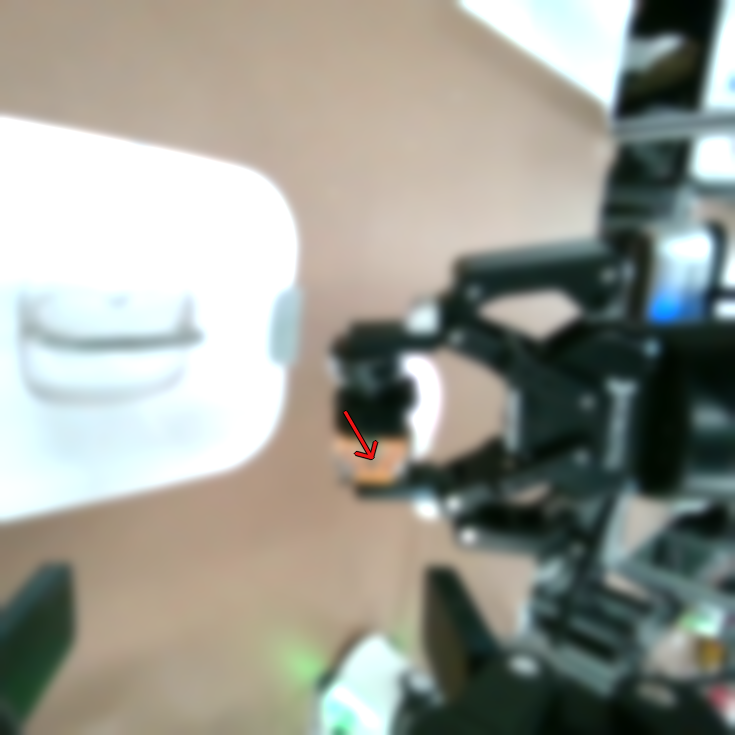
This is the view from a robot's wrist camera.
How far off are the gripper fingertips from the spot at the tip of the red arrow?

From the fingertips, the distance to the spot at the tip of the red arrow comes to 13.0 cm.

